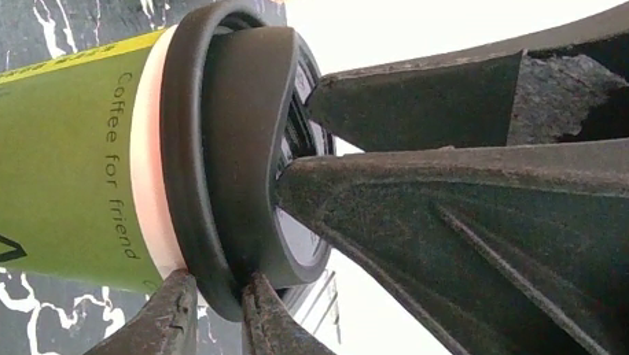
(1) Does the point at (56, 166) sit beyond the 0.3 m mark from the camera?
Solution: Nope.
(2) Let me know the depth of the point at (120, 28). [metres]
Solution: 0.294 m from the camera.
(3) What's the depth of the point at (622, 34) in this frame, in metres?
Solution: About 0.150 m.
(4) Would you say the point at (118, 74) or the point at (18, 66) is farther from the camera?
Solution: Farther: the point at (18, 66)
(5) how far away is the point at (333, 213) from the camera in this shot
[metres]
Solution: That's 0.133 m.
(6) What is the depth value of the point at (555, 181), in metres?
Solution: It's roughly 0.113 m from the lens.
